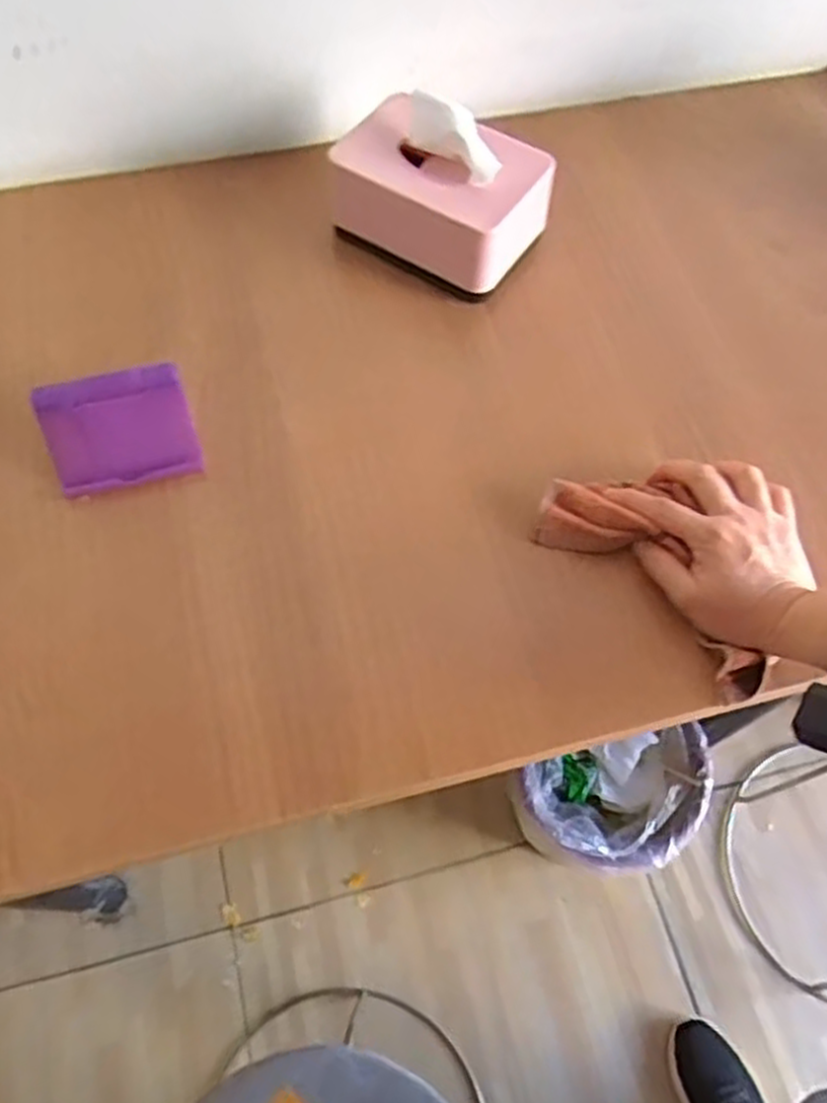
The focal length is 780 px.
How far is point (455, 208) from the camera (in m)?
0.590
